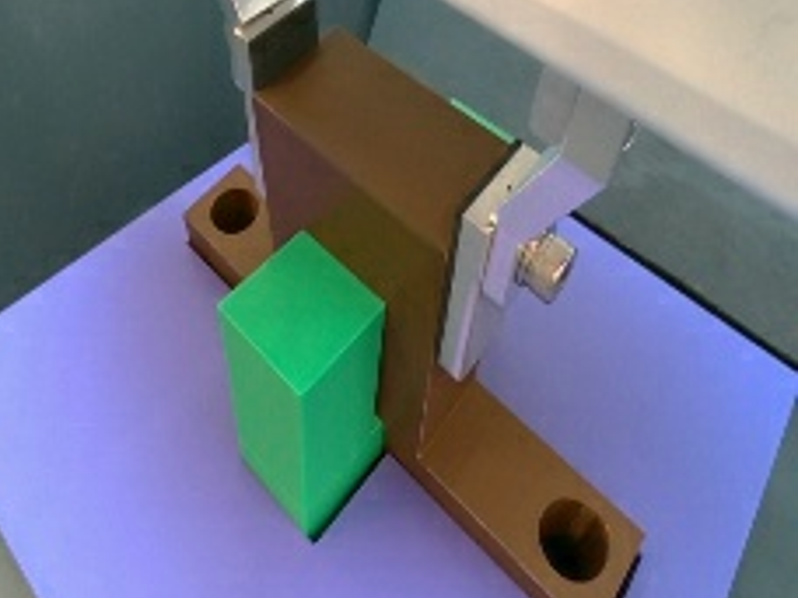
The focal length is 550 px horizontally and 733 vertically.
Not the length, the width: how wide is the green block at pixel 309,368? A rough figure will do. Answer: 4 centimetres.
